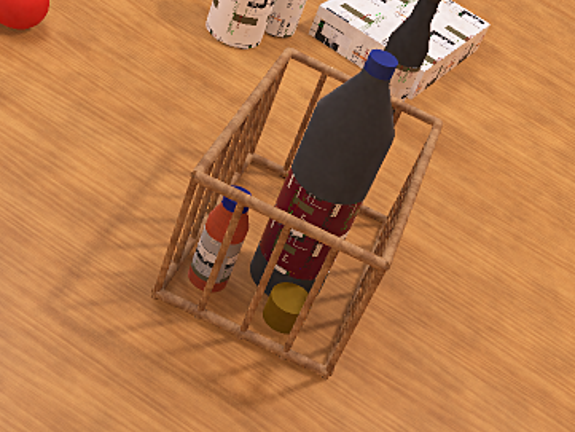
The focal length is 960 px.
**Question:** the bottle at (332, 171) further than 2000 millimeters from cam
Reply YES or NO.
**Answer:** NO

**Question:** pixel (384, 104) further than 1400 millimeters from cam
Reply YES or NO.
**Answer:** NO

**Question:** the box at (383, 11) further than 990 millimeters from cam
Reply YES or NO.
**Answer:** YES

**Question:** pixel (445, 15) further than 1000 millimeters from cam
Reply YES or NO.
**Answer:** YES

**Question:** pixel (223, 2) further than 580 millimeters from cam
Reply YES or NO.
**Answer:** YES

